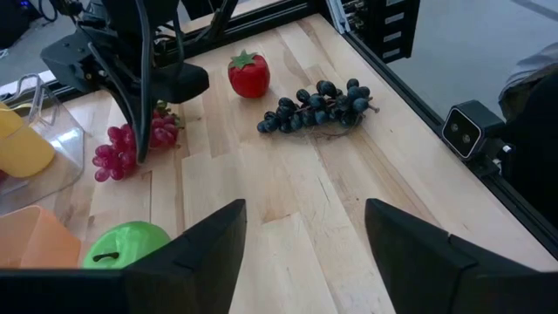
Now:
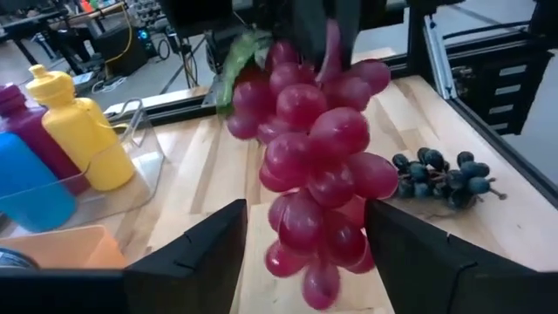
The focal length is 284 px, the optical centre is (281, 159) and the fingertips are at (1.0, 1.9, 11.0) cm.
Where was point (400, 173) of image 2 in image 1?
[304, 105]
